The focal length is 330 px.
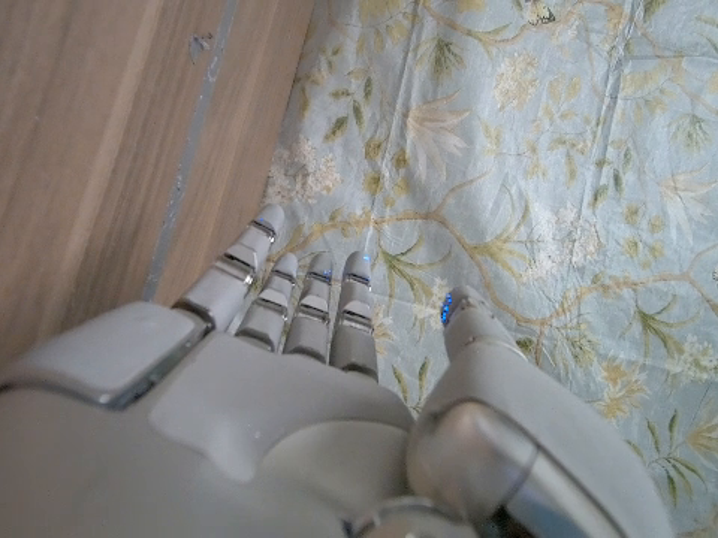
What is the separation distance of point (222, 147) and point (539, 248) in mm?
481

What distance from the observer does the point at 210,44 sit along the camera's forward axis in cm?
23.2

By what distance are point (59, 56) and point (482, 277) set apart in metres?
0.519

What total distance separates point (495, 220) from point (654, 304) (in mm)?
302

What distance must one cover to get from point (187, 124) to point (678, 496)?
0.860 metres

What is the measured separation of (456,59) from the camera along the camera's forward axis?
51.9 centimetres

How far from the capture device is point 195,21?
206mm

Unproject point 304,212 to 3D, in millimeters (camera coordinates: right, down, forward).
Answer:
(-85, -78, 501)

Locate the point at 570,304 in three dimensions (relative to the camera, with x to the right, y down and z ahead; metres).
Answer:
(0.331, 0.053, 0.559)

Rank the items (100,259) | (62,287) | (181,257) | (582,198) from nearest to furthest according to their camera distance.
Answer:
(62,287) < (100,259) < (181,257) < (582,198)

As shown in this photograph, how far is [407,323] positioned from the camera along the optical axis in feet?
1.722

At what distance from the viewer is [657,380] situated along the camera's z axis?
587 mm

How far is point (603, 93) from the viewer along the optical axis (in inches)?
22.72

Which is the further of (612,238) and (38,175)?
(612,238)

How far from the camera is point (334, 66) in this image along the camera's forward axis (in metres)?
0.516

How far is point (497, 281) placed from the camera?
0.534 meters

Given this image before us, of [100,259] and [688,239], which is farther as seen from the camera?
[688,239]

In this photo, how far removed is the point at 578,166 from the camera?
568 mm

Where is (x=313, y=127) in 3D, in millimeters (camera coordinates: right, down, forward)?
(-72, -198, 509)

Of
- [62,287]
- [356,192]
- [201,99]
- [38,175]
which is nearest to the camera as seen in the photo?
[38,175]

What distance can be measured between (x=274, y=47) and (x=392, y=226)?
10.59 inches

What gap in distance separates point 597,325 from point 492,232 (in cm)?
22.6

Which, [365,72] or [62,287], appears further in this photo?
[365,72]
